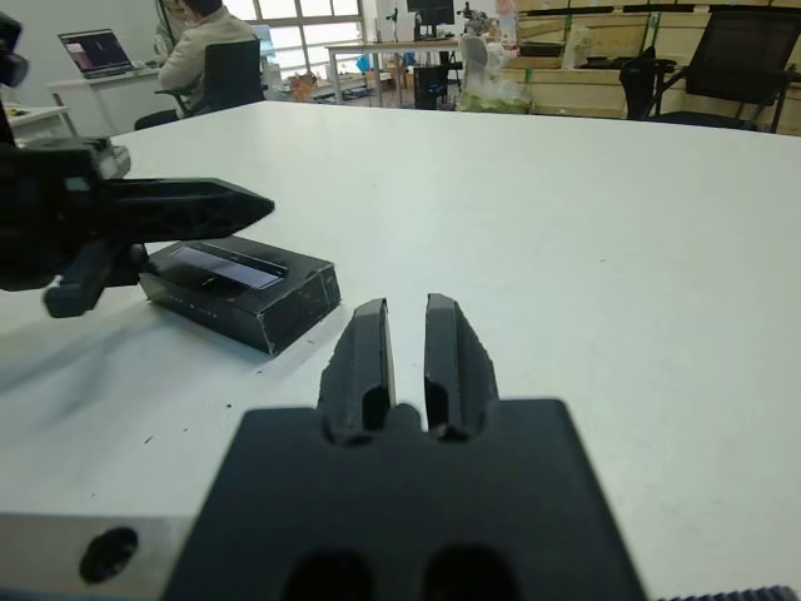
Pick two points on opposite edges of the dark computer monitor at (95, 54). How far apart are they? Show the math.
Actual size ≈ 25.1 cm
Edge pixels: (92, 32), (98, 72)
Size in pixels = √((98 - 92)² + (72 - 32)²) = 40 px
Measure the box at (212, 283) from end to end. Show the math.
Actual size ≈ 11.1 cm
Edge pixels: (148, 267), (326, 314)
Size in pixels = √((326 - 148)² + (314 - 267)²) = 184 px
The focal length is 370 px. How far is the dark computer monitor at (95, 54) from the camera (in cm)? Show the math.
Depth = focal length · actual size / size in pixels = 370 · 25.1 / 40 = 232.2 cm
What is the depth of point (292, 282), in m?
0.195
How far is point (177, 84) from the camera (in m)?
1.904
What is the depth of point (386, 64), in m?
3.713
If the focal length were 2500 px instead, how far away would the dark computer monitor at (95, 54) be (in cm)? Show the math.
Depth = focal length · actual size / size in pixels = 2500 · 25.1 / 40 = 1568.8 cm
